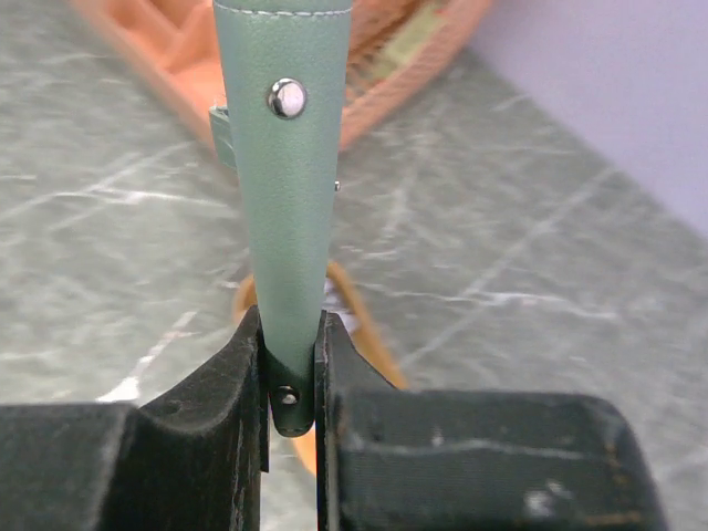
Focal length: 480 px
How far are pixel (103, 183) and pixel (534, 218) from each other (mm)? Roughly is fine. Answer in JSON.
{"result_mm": 467}
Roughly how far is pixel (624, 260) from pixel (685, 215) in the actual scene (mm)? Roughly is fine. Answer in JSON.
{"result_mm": 130}
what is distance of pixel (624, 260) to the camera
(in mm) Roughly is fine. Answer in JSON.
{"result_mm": 596}
